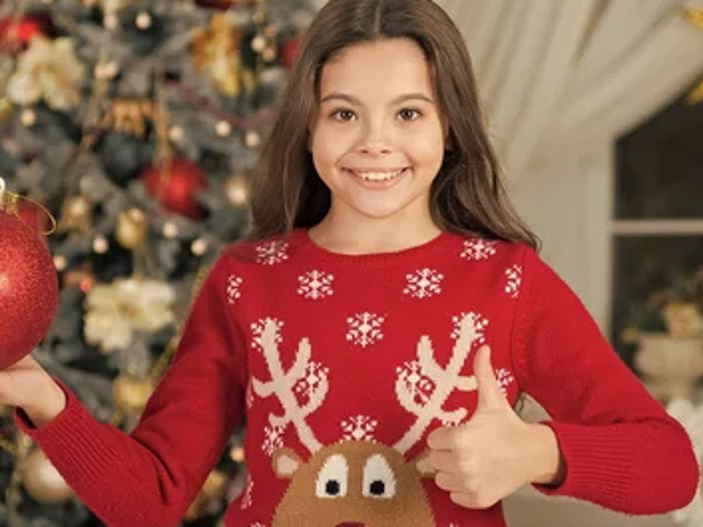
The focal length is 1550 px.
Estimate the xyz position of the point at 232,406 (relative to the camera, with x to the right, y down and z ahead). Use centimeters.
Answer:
(-16, 19, 204)

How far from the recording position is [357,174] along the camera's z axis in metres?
1.93

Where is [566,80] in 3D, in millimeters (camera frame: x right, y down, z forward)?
(706, -601, 5097)

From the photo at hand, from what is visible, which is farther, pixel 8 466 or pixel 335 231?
pixel 8 466

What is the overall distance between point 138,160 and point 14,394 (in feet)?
7.88

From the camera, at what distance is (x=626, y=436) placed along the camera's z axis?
179 centimetres

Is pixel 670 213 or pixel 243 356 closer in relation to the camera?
pixel 243 356

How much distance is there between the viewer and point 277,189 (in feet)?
6.82

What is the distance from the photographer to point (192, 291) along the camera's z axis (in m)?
4.09

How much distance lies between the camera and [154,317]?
3903 mm

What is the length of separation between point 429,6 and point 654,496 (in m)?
0.67

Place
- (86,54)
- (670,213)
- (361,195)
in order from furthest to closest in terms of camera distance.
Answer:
(670,213)
(86,54)
(361,195)

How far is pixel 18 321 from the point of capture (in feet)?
5.38

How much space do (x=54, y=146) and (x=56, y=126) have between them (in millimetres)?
76

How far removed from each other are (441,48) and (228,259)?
0.40 m

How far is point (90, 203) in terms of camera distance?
4.01 m

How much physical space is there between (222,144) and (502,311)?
2.20 metres

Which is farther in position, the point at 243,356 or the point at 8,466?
the point at 8,466

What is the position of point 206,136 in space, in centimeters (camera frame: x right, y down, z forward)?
(-38, -33, 404)

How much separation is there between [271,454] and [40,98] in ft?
8.04

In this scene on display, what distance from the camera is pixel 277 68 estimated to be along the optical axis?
420 centimetres

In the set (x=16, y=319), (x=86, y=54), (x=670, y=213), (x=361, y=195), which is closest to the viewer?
(x=16, y=319)

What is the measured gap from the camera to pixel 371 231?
201 cm
